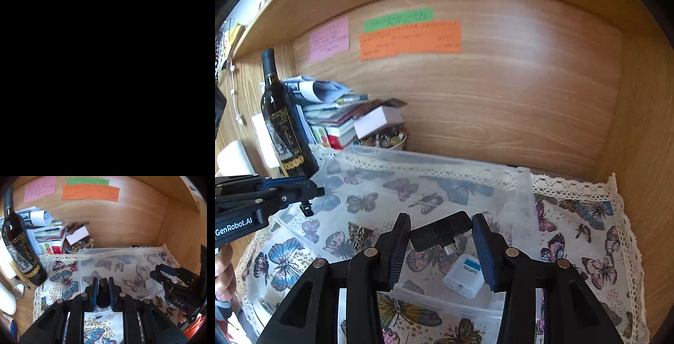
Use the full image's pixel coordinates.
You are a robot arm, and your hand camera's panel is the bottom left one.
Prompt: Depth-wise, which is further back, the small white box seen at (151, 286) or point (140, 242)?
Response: Point (140, 242)

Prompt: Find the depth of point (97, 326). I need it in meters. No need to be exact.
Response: 0.13 m

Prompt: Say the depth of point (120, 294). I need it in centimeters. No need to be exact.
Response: 7 cm

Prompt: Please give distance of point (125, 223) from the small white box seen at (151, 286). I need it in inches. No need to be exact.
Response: 11 in

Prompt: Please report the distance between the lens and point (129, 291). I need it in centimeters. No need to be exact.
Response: 21 cm

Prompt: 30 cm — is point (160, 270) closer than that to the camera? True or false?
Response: True

